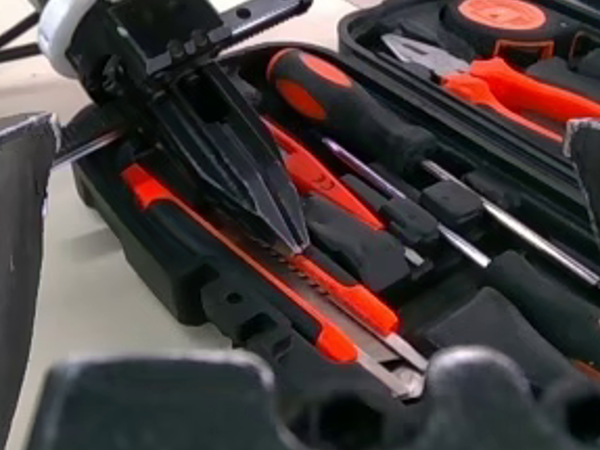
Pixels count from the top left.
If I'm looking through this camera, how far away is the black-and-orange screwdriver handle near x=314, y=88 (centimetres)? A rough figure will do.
36 centimetres.
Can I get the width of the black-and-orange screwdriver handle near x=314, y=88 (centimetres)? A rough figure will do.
2 centimetres.
